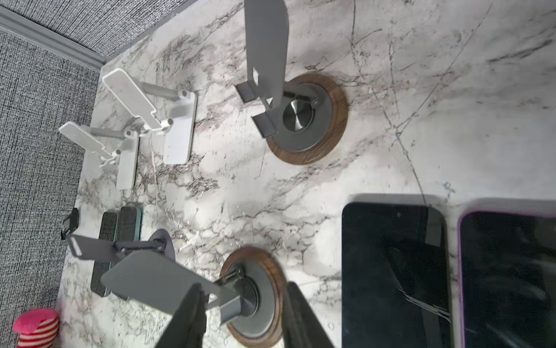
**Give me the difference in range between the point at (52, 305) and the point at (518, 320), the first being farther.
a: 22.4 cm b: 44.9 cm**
b

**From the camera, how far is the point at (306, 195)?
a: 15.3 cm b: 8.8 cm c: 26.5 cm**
c

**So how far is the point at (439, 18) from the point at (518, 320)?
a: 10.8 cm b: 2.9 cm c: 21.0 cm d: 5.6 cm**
c

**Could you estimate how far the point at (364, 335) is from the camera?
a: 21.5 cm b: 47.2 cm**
a

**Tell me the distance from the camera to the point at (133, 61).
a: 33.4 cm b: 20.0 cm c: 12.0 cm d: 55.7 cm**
d

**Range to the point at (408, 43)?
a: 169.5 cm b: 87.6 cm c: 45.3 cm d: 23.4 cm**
d

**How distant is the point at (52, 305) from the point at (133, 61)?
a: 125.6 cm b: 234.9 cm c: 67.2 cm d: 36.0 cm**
c

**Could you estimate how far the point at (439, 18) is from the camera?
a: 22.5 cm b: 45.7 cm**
a

